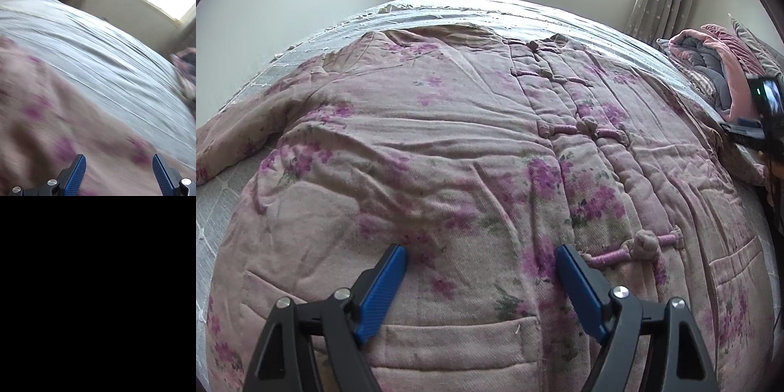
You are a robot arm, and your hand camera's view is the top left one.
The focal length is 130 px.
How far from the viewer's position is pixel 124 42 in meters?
0.756

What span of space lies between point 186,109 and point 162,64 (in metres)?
0.454

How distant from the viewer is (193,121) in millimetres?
431

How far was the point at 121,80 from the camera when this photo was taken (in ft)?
1.271

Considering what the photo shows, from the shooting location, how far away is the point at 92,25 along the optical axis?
745 millimetres

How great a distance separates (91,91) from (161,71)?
1.805ft

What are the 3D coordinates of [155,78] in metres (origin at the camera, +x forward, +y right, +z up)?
(0.544, 0.251, 0.097)

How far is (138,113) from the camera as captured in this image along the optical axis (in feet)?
1.012

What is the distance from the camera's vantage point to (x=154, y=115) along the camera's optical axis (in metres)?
0.334

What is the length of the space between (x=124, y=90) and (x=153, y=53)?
786 millimetres

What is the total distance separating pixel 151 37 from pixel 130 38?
3.695 ft

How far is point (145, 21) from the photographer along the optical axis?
5.553 feet

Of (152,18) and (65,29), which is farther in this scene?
(152,18)

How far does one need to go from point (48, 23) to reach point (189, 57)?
86.8cm

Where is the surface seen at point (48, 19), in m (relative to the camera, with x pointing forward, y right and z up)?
(0.545, -0.263, 0.399)

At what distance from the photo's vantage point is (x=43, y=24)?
48.2 cm

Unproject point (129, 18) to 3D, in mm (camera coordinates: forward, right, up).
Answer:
(1747, 413, 1274)

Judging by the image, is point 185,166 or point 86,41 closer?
point 185,166

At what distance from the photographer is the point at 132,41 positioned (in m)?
0.881

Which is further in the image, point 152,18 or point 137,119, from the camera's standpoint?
point 152,18

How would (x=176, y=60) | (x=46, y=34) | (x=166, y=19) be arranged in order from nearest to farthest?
(x=46, y=34)
(x=176, y=60)
(x=166, y=19)

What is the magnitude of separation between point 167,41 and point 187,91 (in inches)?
61.11

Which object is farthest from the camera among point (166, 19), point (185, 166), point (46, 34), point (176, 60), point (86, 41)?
point (166, 19)
